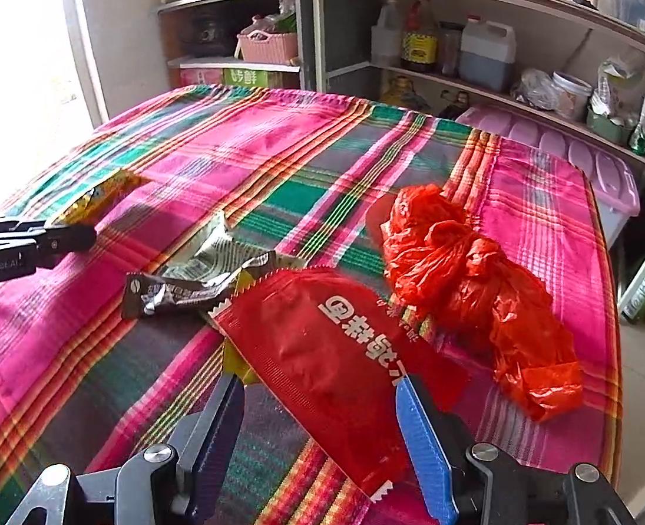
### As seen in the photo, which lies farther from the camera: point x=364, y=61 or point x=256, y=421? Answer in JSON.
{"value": "point x=364, y=61"}

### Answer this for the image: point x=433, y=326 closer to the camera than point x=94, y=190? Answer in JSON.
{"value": true}

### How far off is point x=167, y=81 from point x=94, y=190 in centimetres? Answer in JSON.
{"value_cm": 133.4}

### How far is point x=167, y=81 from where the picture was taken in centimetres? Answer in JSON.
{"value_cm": 126.0}

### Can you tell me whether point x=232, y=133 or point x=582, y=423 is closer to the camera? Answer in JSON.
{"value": "point x=582, y=423"}

